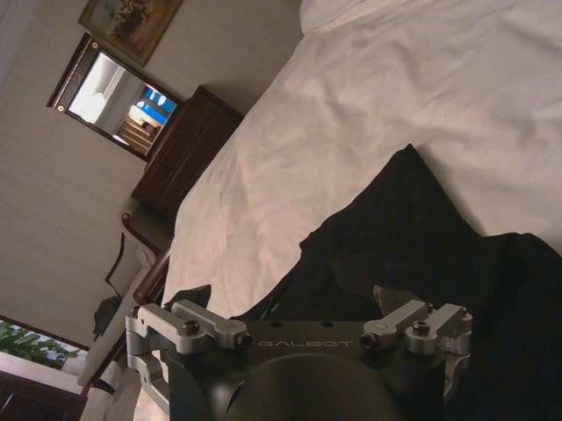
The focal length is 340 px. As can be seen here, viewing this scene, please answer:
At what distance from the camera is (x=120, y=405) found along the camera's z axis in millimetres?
2990

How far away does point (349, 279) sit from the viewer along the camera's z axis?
1.197ft

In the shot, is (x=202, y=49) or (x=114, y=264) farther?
(x=114, y=264)

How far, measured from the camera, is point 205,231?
96.3 cm

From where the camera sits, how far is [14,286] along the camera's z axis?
3.548 meters

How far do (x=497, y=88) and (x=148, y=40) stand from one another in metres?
3.340

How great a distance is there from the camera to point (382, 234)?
36.3cm

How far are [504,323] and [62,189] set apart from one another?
3.834m

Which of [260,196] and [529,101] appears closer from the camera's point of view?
[529,101]

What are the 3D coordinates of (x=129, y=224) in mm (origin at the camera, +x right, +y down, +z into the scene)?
(-1237, 91, 2877)

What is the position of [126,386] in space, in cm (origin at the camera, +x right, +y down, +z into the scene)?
(-139.1, 159.6, 314.4)

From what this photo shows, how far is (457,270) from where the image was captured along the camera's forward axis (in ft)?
0.850

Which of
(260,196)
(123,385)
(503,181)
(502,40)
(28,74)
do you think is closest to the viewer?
(503,181)

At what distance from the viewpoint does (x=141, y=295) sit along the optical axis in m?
1.784

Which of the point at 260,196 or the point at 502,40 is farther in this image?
the point at 260,196

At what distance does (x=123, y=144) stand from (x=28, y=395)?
316.1 cm

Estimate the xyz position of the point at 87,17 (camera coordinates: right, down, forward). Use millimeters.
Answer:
(-1609, -1667, 2892)

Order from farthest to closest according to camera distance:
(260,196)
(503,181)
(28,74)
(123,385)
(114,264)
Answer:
(114,264) → (123,385) → (28,74) → (260,196) → (503,181)

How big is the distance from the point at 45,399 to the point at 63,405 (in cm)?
21.6

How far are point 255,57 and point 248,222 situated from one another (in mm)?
2957

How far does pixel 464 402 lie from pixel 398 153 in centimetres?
26.7

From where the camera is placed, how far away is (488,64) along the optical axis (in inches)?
14.33

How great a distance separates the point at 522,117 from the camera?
297mm
